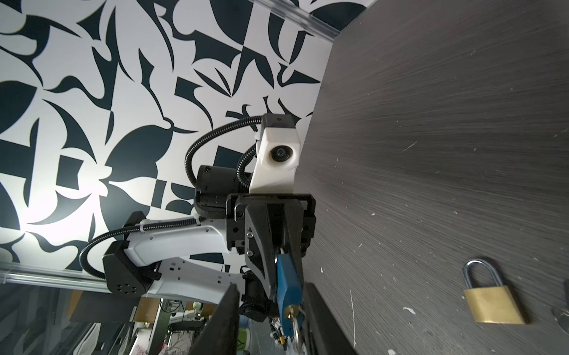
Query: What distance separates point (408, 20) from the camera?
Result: Depth: 372mm.
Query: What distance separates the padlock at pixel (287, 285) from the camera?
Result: Depth: 124mm.
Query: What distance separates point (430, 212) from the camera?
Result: Depth: 256mm.
